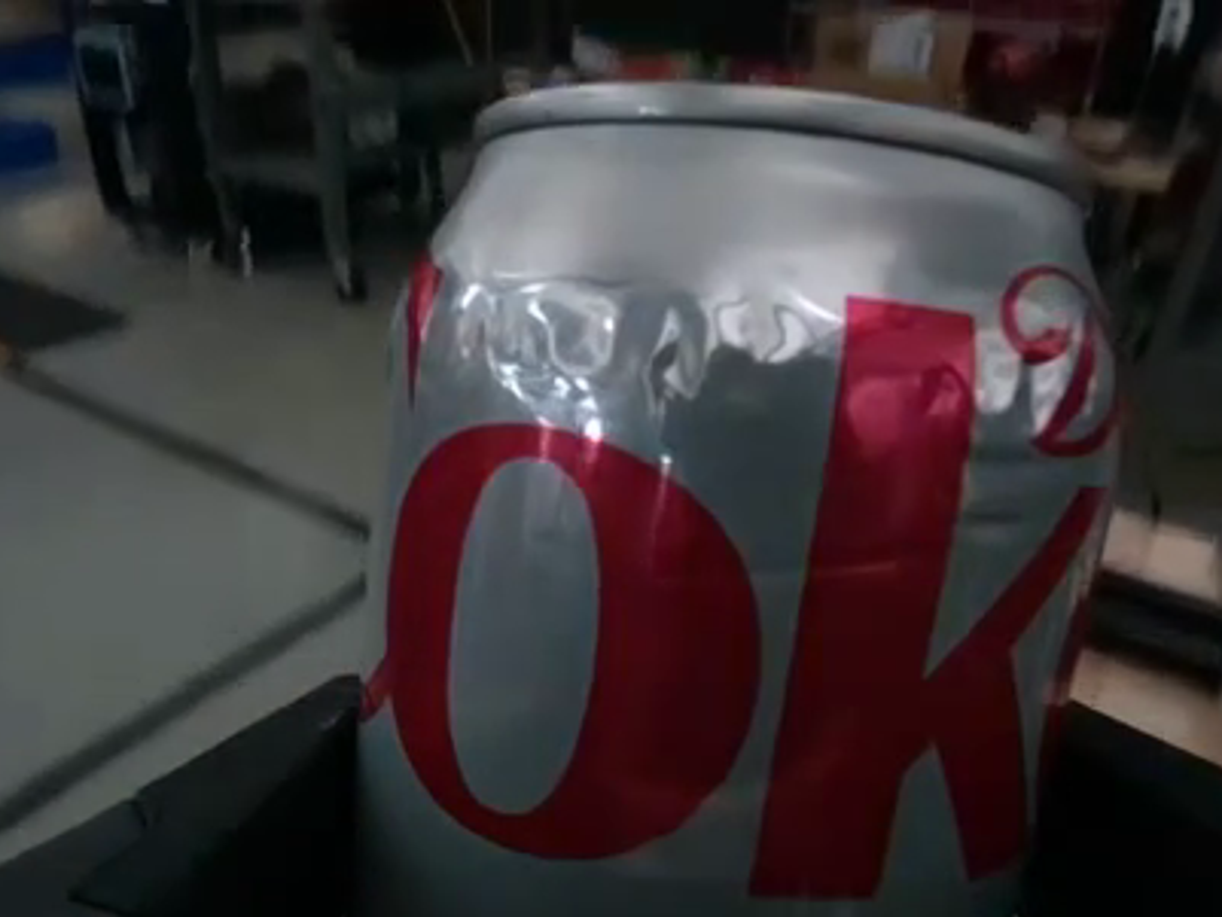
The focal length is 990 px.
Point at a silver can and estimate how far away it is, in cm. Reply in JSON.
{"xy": [732, 580], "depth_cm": 6.8}
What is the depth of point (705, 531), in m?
0.07
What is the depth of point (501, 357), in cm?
7.1
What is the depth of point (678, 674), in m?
0.07
